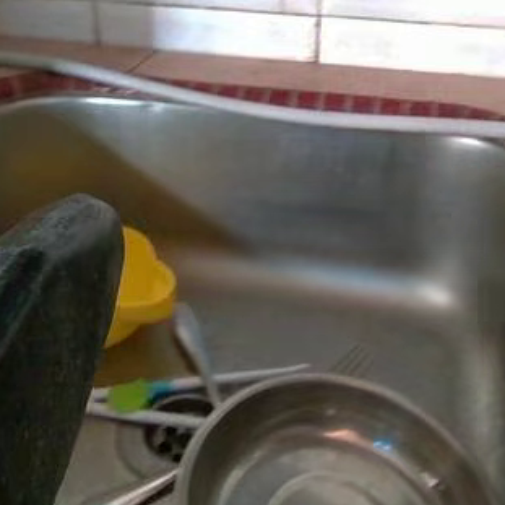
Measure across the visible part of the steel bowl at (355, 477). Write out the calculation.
Physical span ≈ 15.8 cm
Edges: (179, 477), (483, 477)
Span in pixels = 483 - 179 = 304 px
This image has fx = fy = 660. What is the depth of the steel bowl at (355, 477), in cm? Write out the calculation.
Depth = focal length × physical span / span in pixels = 660 × 15.8 / 304 = 34.3 cm
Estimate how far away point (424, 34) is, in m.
0.491
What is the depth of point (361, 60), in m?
0.510
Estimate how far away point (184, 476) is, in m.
0.310
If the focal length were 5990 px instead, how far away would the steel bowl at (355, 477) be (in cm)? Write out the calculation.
Depth = focal length × physical span / span in pixels = 5990 × 15.8 / 304 = 311.3 cm
